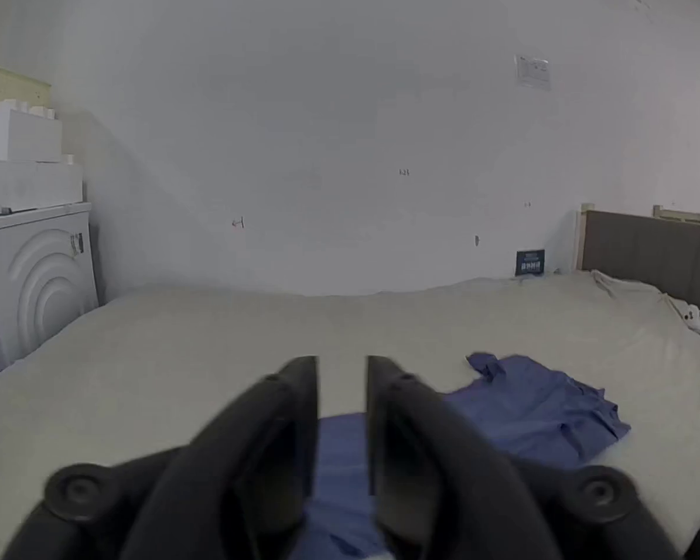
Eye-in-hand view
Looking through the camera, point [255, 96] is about 1.066 metres away.
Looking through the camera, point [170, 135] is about 1.060 metres away.
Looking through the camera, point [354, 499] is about 0.390 metres away.
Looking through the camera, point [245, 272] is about 1.241 metres away.
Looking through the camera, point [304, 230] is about 1.232 metres away.
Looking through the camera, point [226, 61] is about 1.006 metres away.
